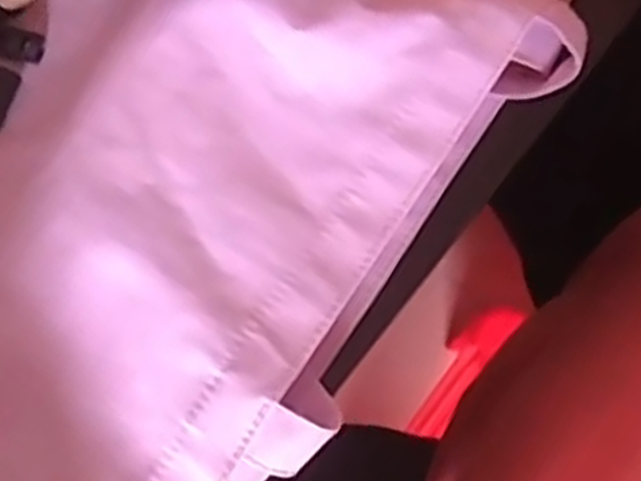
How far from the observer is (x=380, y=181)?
266mm

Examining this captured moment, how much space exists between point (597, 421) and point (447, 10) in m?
0.15

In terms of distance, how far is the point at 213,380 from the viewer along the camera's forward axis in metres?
0.24

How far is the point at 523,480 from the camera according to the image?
340 millimetres

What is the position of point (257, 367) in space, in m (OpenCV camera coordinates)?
(-0.016, 0.033, 0.246)

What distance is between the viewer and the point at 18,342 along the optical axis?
0.842 feet

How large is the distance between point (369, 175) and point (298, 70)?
0.04 meters

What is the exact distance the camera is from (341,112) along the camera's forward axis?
0.884 ft

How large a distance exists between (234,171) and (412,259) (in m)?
0.06

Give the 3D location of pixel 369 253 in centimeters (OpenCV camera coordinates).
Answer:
(1.3, 0.4, 26.1)

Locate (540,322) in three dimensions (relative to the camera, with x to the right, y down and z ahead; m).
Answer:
(0.106, 0.040, 0.465)

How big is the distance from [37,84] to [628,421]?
210 millimetres

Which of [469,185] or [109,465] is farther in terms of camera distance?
[469,185]

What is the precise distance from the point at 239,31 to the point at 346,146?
4.6 cm

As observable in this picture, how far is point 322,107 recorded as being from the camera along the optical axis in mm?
270

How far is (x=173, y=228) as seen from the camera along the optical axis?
258 mm

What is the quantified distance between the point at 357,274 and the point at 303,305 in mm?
17

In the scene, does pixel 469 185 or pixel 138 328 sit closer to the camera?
pixel 138 328

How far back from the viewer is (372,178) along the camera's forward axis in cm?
26.6

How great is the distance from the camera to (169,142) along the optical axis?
0.27 metres
